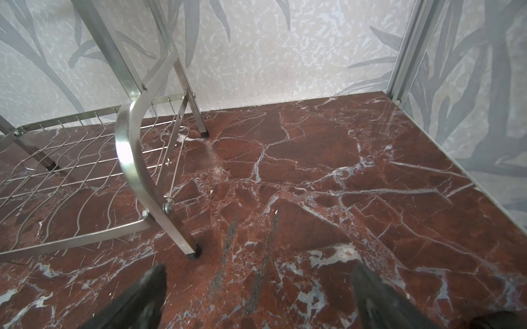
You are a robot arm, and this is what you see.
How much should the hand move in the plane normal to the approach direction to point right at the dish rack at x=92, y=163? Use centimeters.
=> Go 32.2 centimeters to the left and 7.4 centimeters down.
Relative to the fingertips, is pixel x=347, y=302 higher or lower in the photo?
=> Pixel x=347, y=302 is lower in the photo.
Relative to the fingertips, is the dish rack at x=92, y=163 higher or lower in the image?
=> The dish rack at x=92, y=163 is higher in the image.
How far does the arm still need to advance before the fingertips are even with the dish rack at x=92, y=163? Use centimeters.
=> It's 27.3 centimeters.
